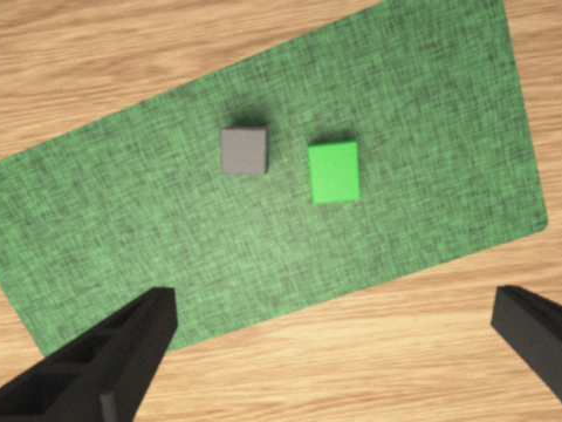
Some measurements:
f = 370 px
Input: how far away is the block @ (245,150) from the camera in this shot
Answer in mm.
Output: Somewhere near 333 mm.
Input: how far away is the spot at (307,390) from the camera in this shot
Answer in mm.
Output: Somewhere near 448 mm.
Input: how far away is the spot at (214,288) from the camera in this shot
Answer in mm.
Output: Somewhere near 417 mm.
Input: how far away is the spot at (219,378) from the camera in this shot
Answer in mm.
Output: Somewhere near 449 mm.
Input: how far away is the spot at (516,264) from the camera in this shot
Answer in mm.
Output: Somewhere near 394 mm.
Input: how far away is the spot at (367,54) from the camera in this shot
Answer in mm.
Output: Somewhere near 345 mm.
